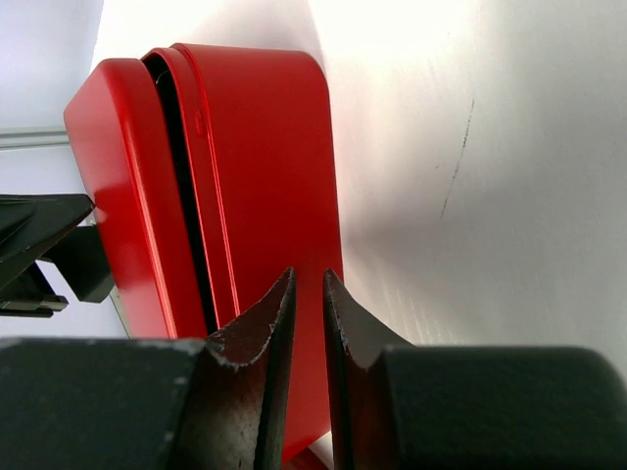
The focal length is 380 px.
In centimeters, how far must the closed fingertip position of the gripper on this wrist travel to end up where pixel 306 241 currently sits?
1.8

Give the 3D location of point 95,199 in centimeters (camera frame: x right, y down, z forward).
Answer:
(-13.1, -2.1, 22.7)

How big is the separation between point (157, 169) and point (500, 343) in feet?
0.413

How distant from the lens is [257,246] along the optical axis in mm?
145

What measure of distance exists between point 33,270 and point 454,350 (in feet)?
1.086

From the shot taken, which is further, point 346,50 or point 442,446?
point 346,50

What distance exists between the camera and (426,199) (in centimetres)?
12.8

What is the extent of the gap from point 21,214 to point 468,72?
0.853 feet

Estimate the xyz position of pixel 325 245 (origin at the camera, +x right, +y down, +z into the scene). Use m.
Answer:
(0.005, 0.005, 0.164)

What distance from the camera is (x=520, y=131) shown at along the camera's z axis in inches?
3.94

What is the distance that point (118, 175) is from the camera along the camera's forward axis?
0.153 metres

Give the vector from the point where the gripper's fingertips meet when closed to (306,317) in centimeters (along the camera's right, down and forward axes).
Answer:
(-0.1, 1.8, 1.8)

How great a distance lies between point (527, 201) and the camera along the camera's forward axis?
10.2 centimetres

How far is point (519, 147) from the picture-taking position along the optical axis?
0.101 meters

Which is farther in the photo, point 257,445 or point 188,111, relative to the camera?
point 188,111

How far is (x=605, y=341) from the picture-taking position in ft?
0.311

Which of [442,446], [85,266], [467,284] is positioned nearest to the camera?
[442,446]

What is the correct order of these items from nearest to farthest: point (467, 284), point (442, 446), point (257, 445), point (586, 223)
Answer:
point (442, 446) → point (257, 445) → point (586, 223) → point (467, 284)

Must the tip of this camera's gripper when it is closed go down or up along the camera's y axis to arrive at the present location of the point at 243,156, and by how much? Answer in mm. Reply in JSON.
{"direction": "up", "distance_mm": 46}

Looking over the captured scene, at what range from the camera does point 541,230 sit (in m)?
0.101

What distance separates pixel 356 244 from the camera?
0.526 feet

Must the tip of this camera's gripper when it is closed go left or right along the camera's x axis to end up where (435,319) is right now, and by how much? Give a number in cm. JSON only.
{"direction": "right", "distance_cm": 4.6}

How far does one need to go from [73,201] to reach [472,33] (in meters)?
0.236

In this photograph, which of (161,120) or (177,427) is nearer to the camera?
(177,427)

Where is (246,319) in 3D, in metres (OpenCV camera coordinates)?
(-0.017, 0.021, 0.096)

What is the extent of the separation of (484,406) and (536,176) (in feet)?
0.283

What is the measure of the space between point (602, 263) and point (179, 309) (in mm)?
132
